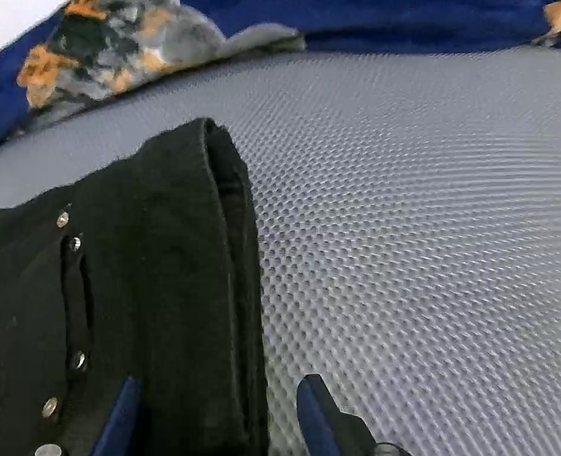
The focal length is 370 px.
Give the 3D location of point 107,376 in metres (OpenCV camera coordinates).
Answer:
(-0.071, 0.060, 0.132)

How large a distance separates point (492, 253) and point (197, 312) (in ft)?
0.489

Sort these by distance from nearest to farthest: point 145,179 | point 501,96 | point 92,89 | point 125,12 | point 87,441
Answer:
point 87,441
point 145,179
point 501,96
point 125,12
point 92,89

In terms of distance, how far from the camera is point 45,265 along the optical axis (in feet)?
0.569

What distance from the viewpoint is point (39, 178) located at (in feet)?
0.955

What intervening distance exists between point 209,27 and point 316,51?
96 mm

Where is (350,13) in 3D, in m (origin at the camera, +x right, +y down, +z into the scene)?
(0.067, -0.185, 0.278)

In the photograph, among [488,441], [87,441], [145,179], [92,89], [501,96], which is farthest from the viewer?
[92,89]

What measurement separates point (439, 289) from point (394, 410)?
0.199 ft

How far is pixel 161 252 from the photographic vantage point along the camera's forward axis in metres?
0.152

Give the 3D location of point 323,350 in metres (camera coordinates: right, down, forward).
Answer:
(0.020, 0.053, 0.156)

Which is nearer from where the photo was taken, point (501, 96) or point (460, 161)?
point (460, 161)

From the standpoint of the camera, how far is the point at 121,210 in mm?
170

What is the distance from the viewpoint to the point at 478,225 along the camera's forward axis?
0.182 metres

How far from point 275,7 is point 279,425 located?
30.3cm

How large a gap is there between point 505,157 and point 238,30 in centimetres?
22.7

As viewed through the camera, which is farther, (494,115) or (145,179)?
(494,115)

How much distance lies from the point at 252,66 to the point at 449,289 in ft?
0.840

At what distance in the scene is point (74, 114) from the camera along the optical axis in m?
0.354

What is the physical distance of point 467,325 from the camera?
15.3cm

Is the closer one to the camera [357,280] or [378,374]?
[378,374]

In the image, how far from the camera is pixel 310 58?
12.17 inches

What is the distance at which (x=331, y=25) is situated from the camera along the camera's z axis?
285mm
